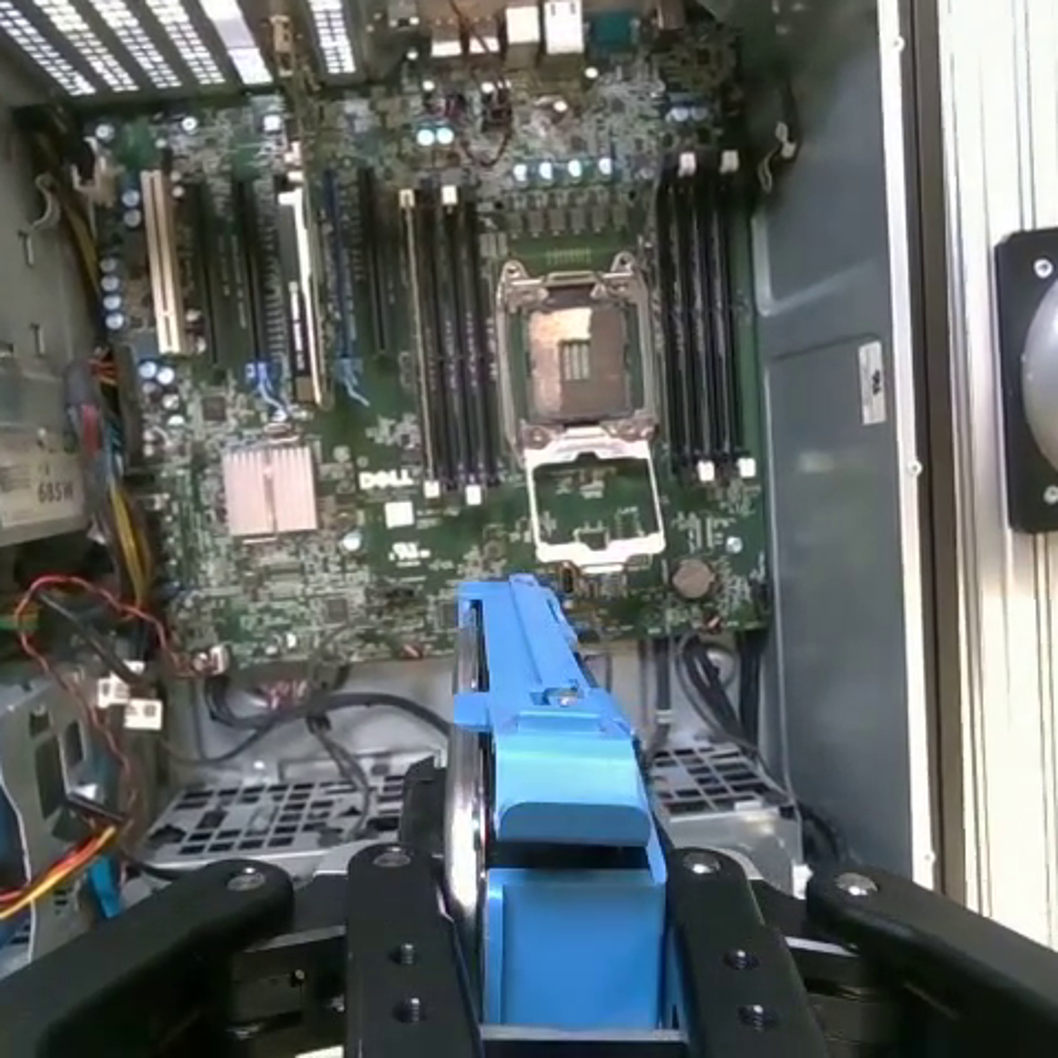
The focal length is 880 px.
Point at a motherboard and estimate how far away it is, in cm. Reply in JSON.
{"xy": [433, 320], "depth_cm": 43.8}
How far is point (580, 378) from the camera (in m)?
0.444
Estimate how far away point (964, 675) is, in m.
0.310
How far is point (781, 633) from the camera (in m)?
0.455
